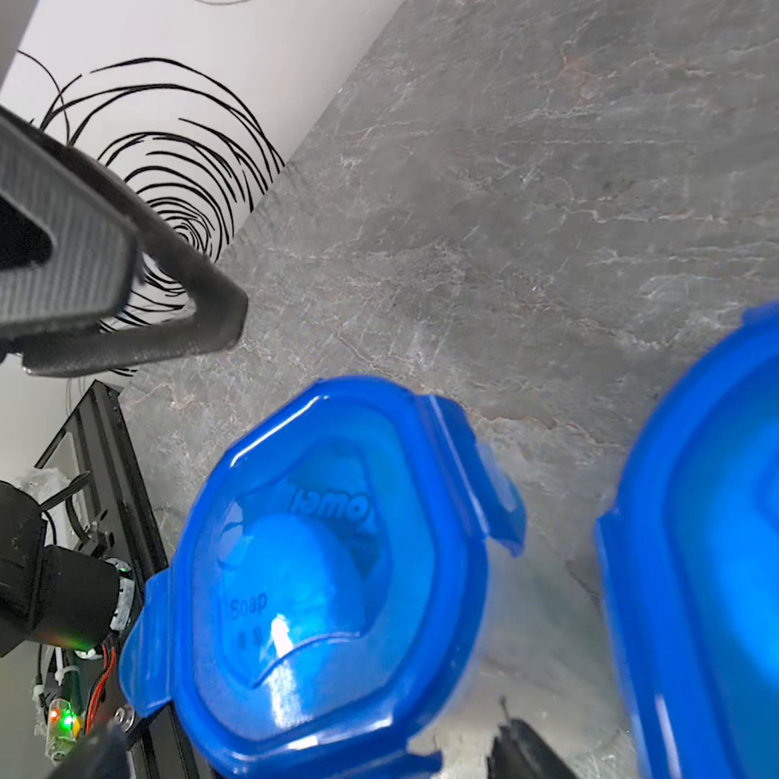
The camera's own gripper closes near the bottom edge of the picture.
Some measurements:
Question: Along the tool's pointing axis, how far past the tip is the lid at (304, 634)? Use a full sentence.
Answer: Along where the gripper points, the separation between its tips and the lid at (304, 634) is 1.9 cm.

